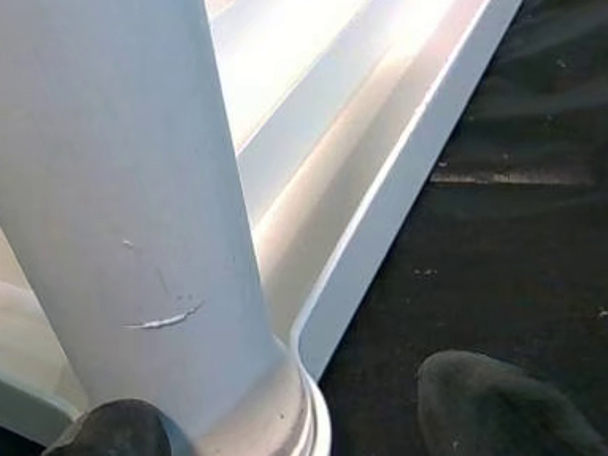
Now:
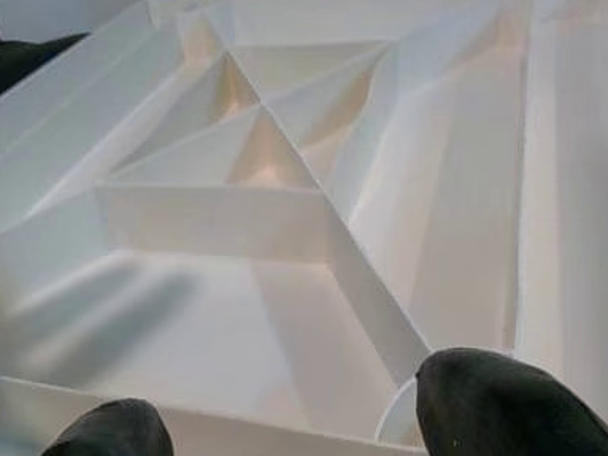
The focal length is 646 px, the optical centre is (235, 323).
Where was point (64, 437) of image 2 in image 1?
on the gripper
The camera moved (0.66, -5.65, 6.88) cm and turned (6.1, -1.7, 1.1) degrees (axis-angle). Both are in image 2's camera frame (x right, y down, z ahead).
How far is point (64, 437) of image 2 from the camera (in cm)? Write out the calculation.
Match in image 1: it moves with the camera, so can't triangulate
Estimated depth ≈ 8.5 cm
